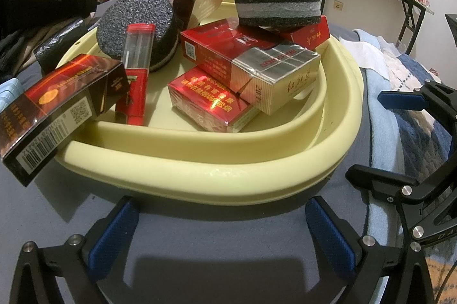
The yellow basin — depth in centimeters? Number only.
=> 7.9
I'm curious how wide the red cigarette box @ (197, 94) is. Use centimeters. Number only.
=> 3.1
